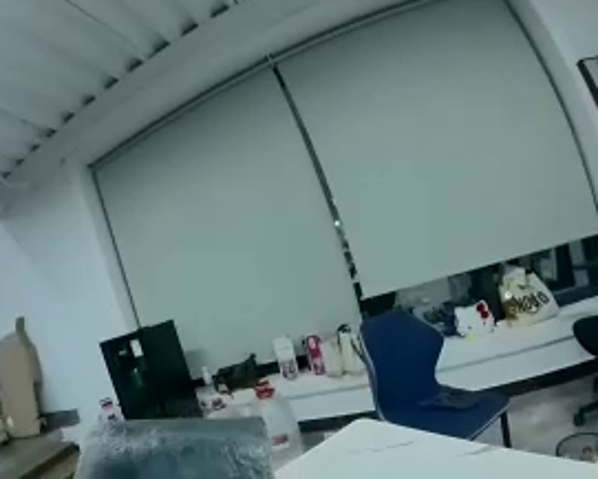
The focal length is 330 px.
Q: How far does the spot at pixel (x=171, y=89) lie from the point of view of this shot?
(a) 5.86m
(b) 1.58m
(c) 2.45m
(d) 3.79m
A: (c) 2.45m
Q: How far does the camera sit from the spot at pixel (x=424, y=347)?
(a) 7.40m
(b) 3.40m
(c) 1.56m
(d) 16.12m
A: (c) 1.56m
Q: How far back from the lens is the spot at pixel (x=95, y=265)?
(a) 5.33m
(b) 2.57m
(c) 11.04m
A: (b) 2.57m
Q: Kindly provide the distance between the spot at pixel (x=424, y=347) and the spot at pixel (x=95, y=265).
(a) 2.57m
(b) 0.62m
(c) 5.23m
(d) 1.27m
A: (a) 2.57m
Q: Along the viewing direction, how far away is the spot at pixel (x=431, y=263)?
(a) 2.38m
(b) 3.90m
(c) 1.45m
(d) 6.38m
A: (a) 2.38m
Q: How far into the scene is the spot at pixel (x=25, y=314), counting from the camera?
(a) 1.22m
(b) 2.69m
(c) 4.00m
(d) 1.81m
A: (b) 2.69m
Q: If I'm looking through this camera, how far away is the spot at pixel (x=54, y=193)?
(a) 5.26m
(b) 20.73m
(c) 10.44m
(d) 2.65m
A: (d) 2.65m
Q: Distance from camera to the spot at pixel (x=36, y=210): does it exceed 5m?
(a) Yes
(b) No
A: (b) No
